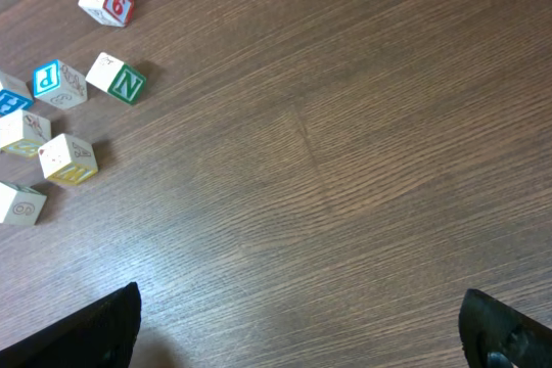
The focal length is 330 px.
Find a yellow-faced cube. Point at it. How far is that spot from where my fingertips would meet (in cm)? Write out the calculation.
Where the fingertips would meet: at (299, 305), depth ~ 9.5 cm
Yellow-faced cube: at (69, 163), depth ~ 27.5 cm
Ahead = object depth - fingertip depth = 27.5 - 9.5 = 18.0 cm
Right of the fingertips ~ -19.4 cm
Down from the fingertips ~ -5.2 cm
Distance = sqrt(ahead**2 + right**2 + down**2) = sqrt(18.0**2 + (-19.4)**2 + (-5.2)**2) = 27.0 cm
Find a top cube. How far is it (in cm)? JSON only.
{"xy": [4, 97], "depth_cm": 32.2}
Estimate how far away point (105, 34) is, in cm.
33.8
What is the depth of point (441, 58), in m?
0.246
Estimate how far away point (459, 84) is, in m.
0.239
